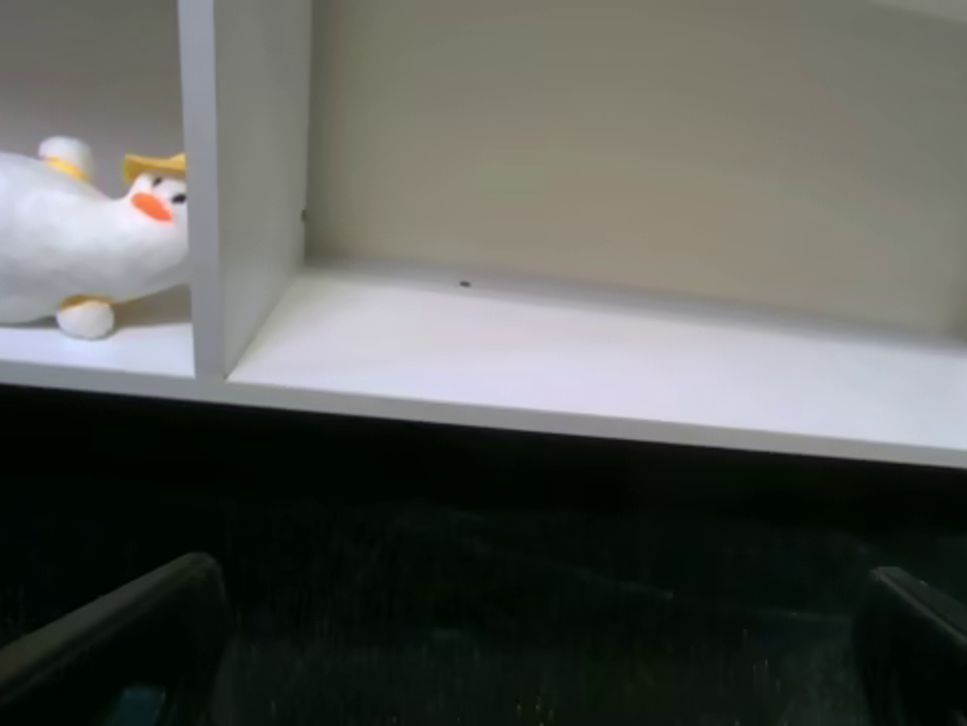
jaw tips to the white duck forward along the approach axis	0.205m
sideways move to the white duck	left 0.227m
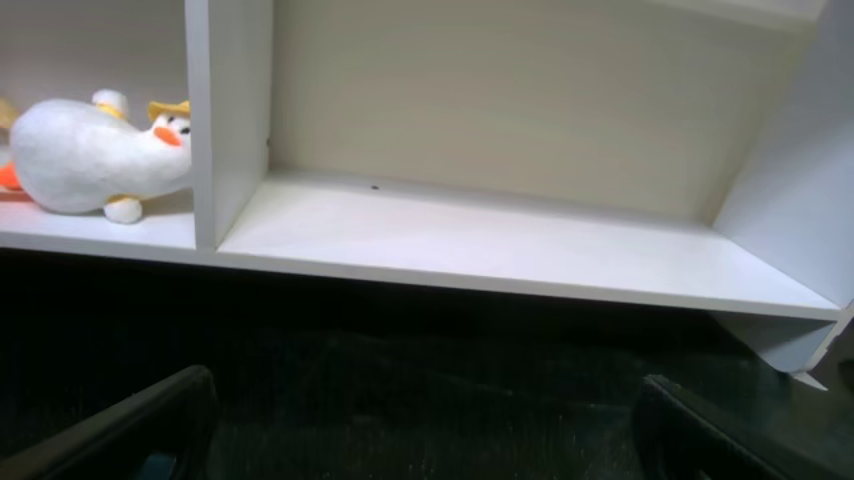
jaw tips to the white duck forward along the approach axis	0.205m
sideways move to the white duck	left 0.227m
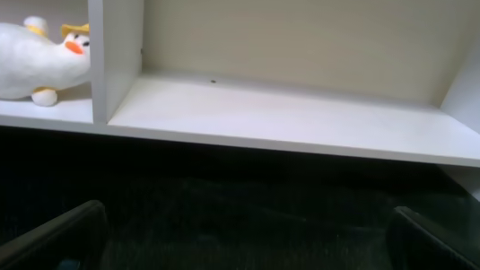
jaw tips to the white duck forward along the approach axis	0.205m
sideways move to the white duck	left 0.227m
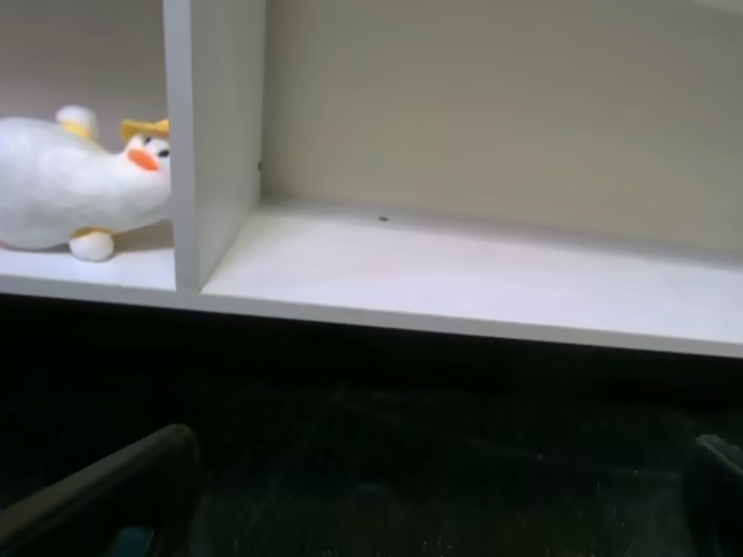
jaw tips to the white duck forward along the approach axis	0.205m
sideways move to the white duck	left 0.227m
